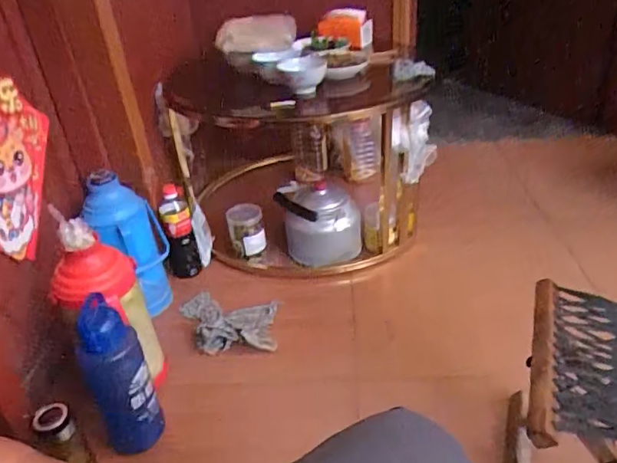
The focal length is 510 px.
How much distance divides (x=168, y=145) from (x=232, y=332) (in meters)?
0.546

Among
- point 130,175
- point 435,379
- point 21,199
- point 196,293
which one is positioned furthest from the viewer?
point 196,293

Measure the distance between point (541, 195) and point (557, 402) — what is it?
0.980 metres

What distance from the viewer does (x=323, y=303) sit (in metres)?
1.255

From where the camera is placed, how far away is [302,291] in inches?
51.70

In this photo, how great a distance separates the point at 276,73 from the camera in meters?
1.124

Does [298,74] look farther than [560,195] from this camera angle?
No

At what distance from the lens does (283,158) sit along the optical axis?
1.754 m

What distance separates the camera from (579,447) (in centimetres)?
85.1

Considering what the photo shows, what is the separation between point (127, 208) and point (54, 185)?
0.766ft

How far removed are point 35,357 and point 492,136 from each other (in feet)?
5.922

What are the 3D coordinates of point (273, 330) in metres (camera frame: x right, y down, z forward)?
(-0.082, 0.234, 1.210)

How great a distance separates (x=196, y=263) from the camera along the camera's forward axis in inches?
53.67

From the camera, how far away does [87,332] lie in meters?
0.820

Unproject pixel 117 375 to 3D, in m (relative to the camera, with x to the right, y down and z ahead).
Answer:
(-0.322, 0.243, 0.868)

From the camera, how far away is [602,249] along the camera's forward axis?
147.2 centimetres

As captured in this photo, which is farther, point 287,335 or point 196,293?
point 196,293

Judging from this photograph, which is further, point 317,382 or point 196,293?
point 196,293

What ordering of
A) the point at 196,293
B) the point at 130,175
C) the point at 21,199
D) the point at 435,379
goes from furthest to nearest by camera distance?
the point at 196,293 > the point at 130,175 > the point at 435,379 > the point at 21,199

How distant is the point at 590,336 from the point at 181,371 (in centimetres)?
81.3

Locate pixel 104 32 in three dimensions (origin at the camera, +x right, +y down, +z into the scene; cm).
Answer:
(-38.1, -37.2, 96.1)

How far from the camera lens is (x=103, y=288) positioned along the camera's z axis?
92.7cm

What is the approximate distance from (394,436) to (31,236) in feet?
2.906
